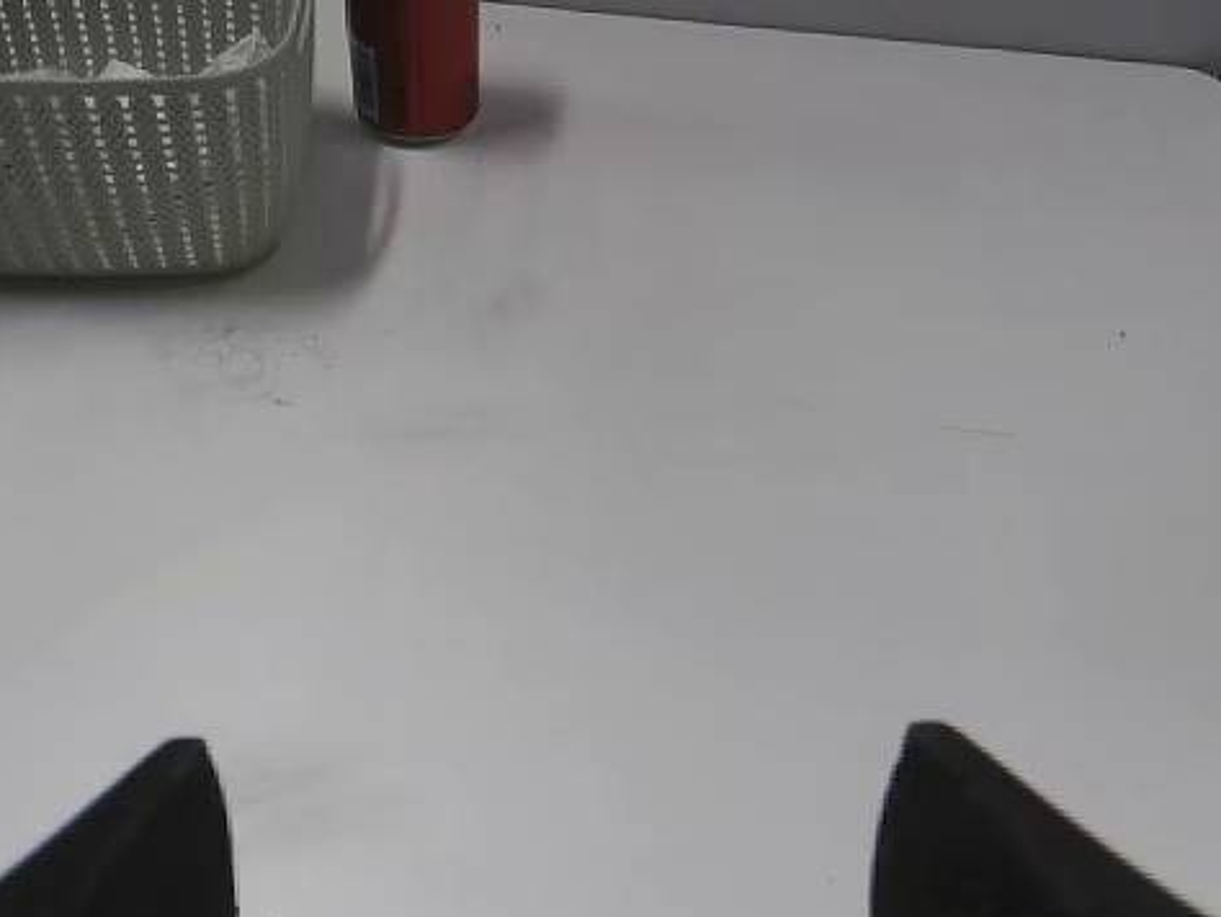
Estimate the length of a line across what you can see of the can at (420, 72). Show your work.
True size ≈ 5.2 cm
Opposite edges: (354, 72), (477, 72)
Size in the image = 477 - 354 = 123 px
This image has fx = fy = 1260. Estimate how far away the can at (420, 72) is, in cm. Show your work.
Distance = focal length · true size / size in the image = 1260 · 5.2 / 123 = 53.3 cm
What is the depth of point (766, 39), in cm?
62.6
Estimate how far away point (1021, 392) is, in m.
0.47
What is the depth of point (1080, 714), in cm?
37.7
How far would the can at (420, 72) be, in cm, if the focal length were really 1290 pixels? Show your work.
Distance = focal length · true size / size in the image = 1290 · 5.2 / 123 = 54.5 cm
